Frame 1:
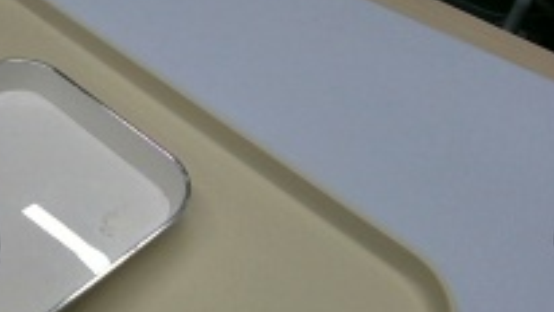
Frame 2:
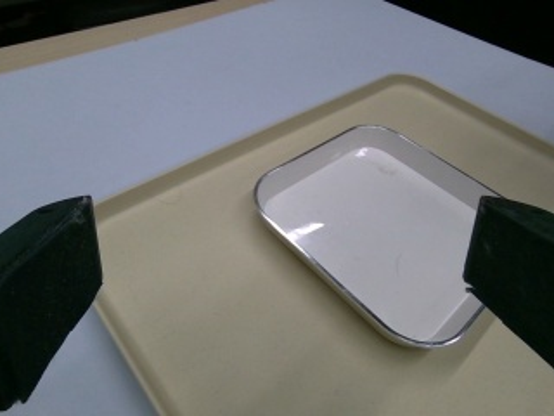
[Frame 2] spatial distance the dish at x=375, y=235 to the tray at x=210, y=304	12.2 centimeters
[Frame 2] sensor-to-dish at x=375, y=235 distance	26.3 centimeters
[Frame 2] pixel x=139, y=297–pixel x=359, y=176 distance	18.7 centimeters
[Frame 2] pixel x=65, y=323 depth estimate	6.7 centimeters
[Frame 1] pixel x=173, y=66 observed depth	37.6 centimeters
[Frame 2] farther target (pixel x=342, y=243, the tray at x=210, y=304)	Pixel x=342, y=243
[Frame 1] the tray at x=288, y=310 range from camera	26.2 centimeters
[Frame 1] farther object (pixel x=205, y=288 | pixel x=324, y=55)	Pixel x=324, y=55
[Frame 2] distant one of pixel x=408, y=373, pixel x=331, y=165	Pixel x=331, y=165
